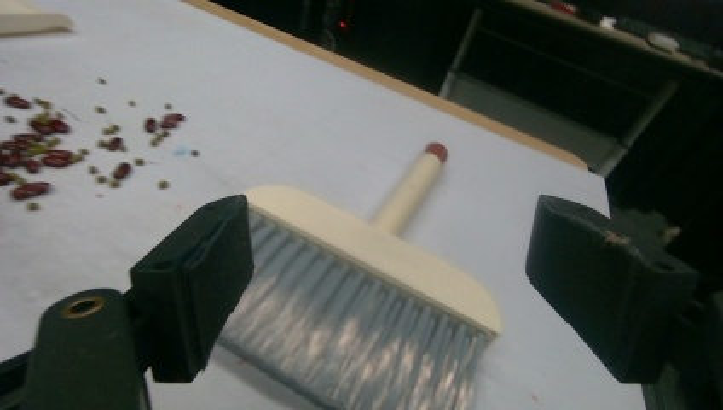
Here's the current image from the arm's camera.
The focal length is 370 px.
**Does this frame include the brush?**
yes

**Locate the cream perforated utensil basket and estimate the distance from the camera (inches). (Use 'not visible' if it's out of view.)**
not visible

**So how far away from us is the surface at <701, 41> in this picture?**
The depth is 53.1 inches.

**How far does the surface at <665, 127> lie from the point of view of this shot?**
I'd say 56.9 inches.

